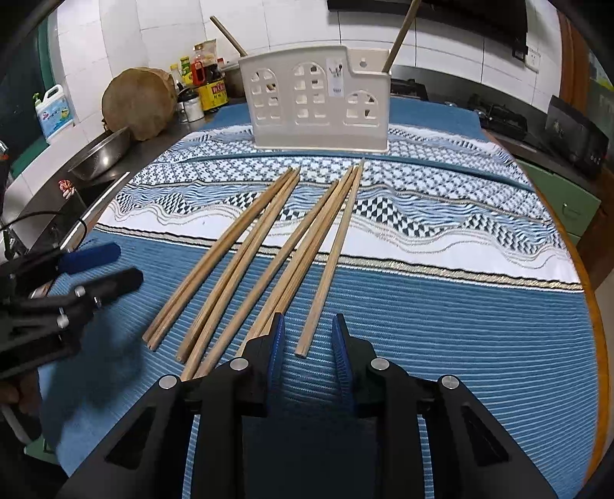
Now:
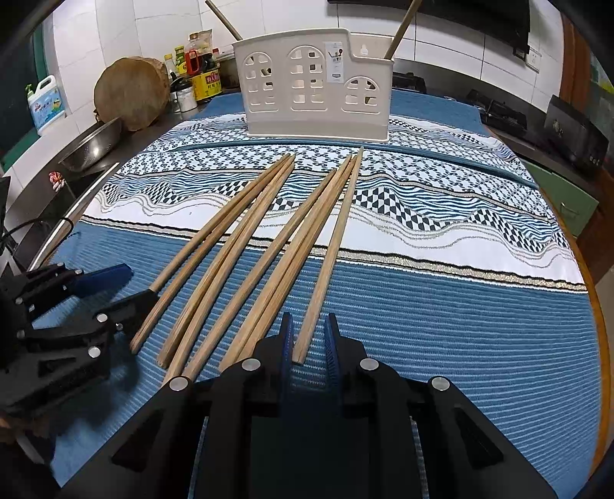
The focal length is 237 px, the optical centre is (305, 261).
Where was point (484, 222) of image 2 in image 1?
[477, 226]
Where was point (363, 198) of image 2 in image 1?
[363, 207]
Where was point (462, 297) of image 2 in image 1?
[453, 297]
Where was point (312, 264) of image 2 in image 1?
[315, 269]
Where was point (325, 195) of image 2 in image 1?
[329, 205]
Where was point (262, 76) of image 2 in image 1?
[267, 91]
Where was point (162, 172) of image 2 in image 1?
[174, 183]
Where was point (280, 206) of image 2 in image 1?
[287, 216]
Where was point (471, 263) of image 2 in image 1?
[463, 266]
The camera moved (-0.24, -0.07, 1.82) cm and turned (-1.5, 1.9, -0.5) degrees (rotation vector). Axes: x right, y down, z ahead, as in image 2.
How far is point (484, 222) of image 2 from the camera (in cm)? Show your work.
In image 1: (477, 226)
Lens distortion: too large to triangulate
Depth ≈ 16.9 cm
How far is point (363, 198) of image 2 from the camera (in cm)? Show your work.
In image 1: (363, 207)
Lens distortion: small
Corrected for the turn = (363, 207) rotated by (1.5, -1.9, 0.5) degrees = (356, 201)
Parallax in x = 356 − 363 = -7 px, too small to triangulate
Depth ≈ 19.5 cm
